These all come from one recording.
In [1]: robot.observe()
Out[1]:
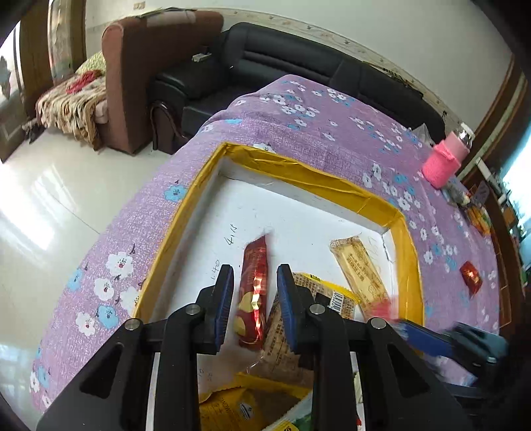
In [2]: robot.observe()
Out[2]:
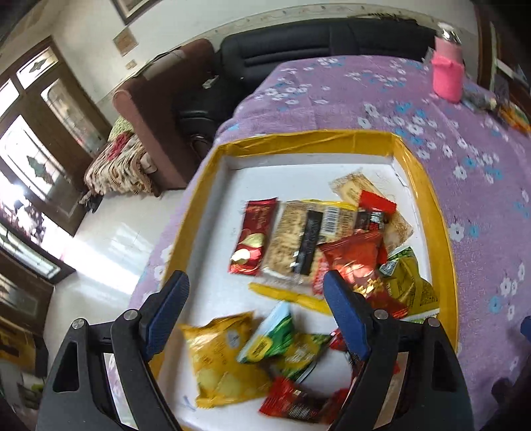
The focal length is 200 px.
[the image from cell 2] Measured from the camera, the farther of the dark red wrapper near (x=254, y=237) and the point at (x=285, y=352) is the dark red wrapper near (x=254, y=237).
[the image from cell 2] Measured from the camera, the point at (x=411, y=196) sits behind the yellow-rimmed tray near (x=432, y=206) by 40 mm.
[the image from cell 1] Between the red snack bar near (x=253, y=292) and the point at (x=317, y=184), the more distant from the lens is the point at (x=317, y=184).
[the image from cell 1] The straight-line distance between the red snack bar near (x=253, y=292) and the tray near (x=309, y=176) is 126 mm.
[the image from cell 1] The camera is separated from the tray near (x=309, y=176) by 196 mm.
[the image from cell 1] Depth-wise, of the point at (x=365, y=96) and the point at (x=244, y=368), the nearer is the point at (x=244, y=368).
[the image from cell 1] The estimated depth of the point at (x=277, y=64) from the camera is 1078 mm.
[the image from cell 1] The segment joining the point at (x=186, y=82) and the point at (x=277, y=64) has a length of 630 mm.
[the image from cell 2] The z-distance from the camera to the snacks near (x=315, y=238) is 160 mm.
